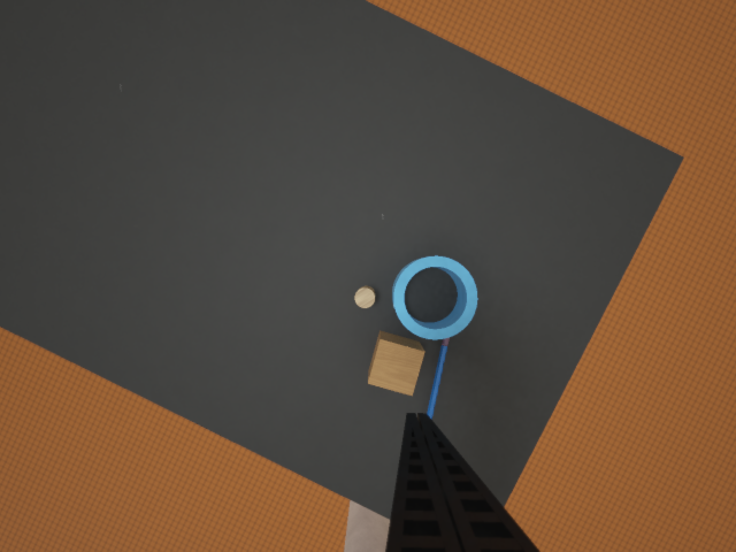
**Now find how far the point at (254,216) is from the pencil at (437,377).
Options: 683 millimeters | 328 millimeters | 157 millimeters**
328 millimeters

**Could you check if the cylinder at (365,297) is closer to the camera than 200 millimeters?
Options: No | Yes**
No

**Measure how far the point at (25,116) and the block at (396,363) are from each other.
Options: 1577 millimeters | 596 millimeters | 969 millimeters**
596 millimeters

**The block at (396,363) and the point at (25,116): how much farther off is the second one?
Options: 64 millimeters | 27 millimeters | 100 millimeters | 42 millimeters**
64 millimeters

**Depth to the pencil at (437,377), please.
Options: 919 millimeters | 213 millimeters | 442 millimeters | 1910 millimeters**
442 millimeters

**Give an estimate of the distance between the point at (476,135) and the cylinder at (365,297).
Options: 263 millimeters | 182 millimeters**
263 millimeters

**What is the depth value of the point at (254,216)?
Options: 453 millimeters | 287 millimeters**
453 millimeters

**dist the point at (351,259) to the point at (165,384)?
Options: 130 millimeters | 309 millimeters | 84 millimeters | 200 millimeters**
309 millimeters

